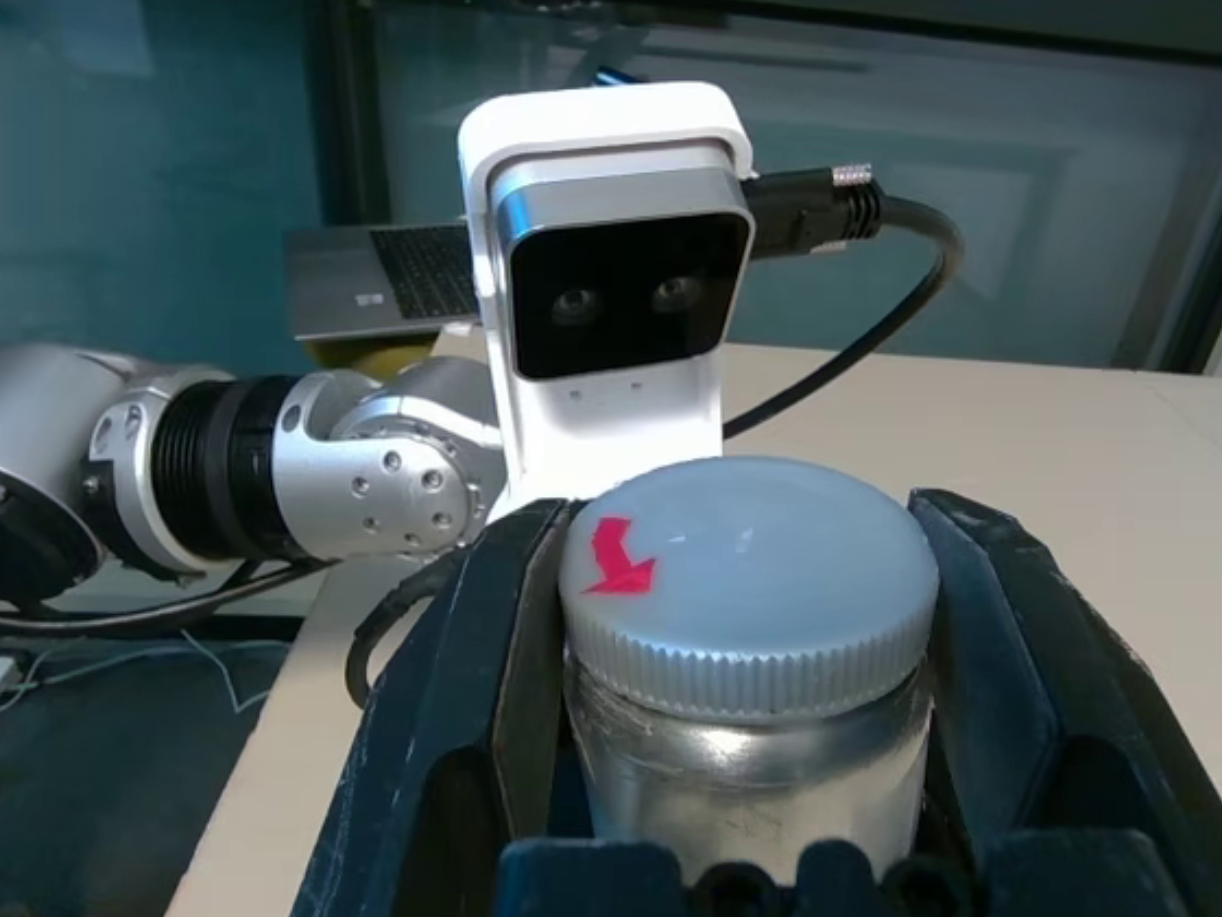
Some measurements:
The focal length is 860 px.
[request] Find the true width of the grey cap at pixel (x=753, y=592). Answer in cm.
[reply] The grey cap at pixel (x=753, y=592): about 4.5 centimetres.
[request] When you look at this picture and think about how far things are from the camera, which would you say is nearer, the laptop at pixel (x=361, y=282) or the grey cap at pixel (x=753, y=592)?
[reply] the grey cap
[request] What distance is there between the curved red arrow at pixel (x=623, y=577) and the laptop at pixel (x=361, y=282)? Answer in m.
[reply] Approximately 0.717 metres.
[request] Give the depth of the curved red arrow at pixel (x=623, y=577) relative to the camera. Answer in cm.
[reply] Estimated at 10.5 centimetres.
